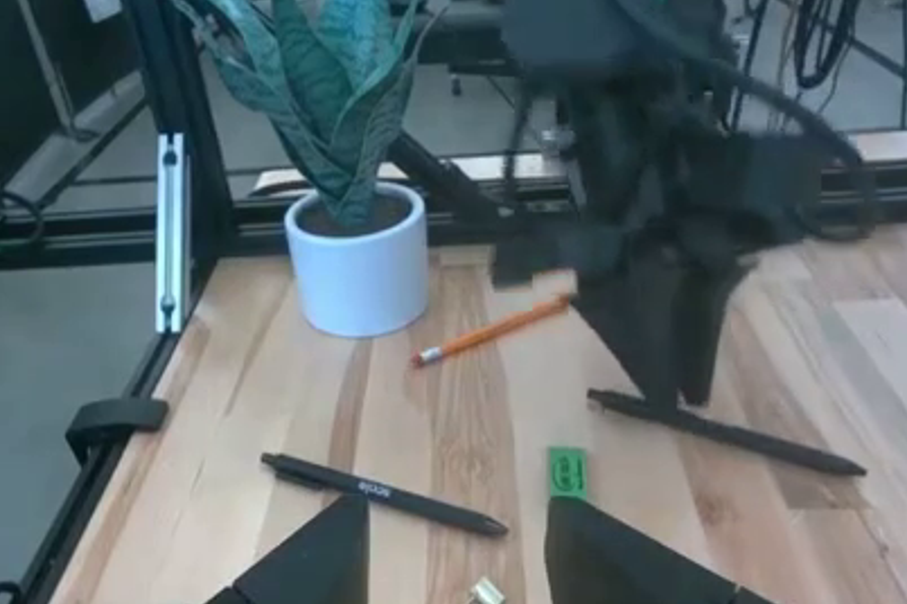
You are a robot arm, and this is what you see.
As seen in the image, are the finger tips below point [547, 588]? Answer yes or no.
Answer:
no
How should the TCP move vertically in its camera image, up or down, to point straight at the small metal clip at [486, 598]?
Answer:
down
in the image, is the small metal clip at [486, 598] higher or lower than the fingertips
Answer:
lower
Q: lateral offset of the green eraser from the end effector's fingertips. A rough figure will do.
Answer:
right by 3 inches
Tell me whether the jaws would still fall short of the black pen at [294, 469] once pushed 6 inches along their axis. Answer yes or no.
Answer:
yes
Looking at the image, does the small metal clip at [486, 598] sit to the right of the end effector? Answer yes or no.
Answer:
yes
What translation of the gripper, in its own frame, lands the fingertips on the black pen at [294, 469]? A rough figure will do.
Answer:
left by 3 inches, down by 5 inches and forward by 11 inches
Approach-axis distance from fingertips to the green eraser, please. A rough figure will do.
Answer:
10 inches
